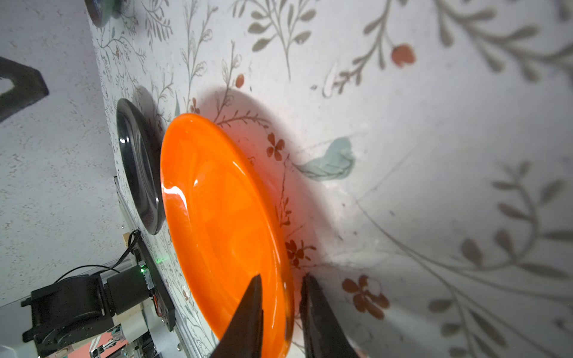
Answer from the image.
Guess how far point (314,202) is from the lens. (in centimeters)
Looking through the camera, point (314,202) is about 8.5cm away.
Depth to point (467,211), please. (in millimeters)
Point (467,211) is at a depth of 51mm.
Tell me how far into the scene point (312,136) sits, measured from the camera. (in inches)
The z-distance from the camera to point (312,136) is 3.1in.
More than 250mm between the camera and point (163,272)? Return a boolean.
true
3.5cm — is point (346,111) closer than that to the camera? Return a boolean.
false
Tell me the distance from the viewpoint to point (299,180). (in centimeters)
In camera coordinates, point (299,180) has a depth of 8.8cm.
